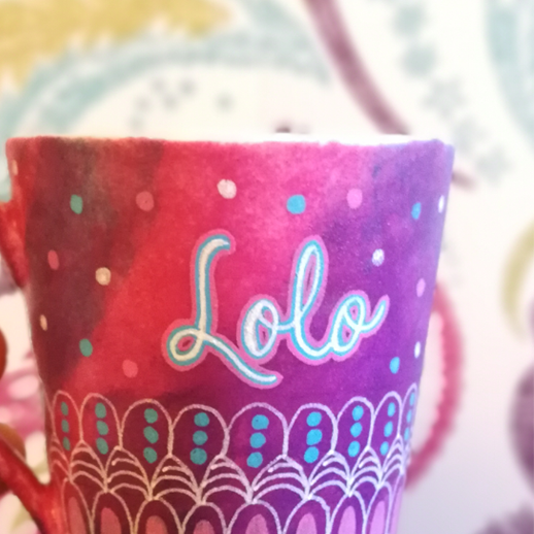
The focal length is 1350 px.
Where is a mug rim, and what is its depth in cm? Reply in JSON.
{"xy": [237, 142], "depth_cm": 22.8}
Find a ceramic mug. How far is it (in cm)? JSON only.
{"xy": [214, 395], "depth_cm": 24.0}
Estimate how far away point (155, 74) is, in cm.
33.8
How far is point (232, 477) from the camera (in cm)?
24.6
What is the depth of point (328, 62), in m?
0.335
